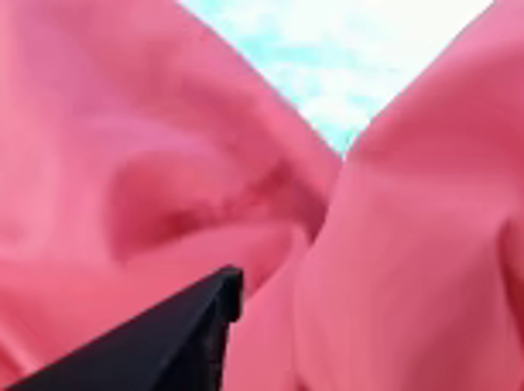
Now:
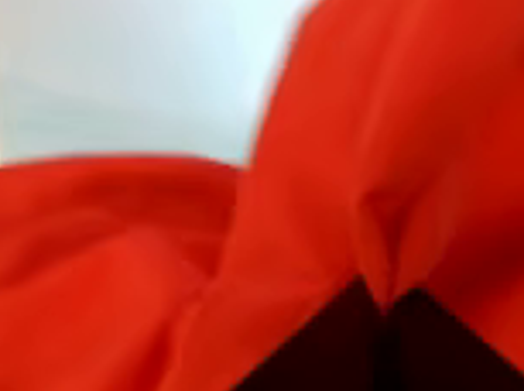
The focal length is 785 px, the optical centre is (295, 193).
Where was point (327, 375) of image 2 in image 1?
on the gripper
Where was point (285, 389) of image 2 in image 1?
on the gripper
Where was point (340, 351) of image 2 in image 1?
on the gripper
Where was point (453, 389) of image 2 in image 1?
on the gripper
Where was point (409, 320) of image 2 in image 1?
on the gripper
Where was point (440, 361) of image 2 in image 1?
on the gripper
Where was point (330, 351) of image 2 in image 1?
on the gripper
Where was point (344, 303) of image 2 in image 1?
on the gripper
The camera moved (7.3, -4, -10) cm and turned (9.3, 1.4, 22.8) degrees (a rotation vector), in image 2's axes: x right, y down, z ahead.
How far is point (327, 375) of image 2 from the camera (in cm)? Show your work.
In image 1: it moves with the camera, so can't triangulate
Depth by eye ≈ 11.6 cm
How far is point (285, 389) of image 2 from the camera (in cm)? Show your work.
In image 1: it moves with the camera, so can't triangulate
Depth by eye ≈ 11.1 cm
